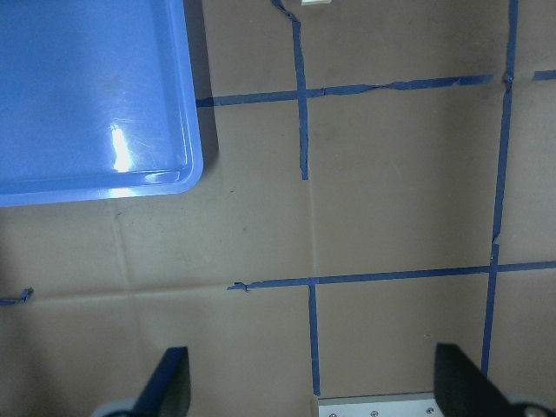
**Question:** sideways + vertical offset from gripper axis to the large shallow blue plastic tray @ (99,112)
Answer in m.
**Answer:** 0.22 metres to the left and 0.13 metres up.

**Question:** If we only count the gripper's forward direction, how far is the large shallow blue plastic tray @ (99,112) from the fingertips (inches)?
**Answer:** 13 inches.

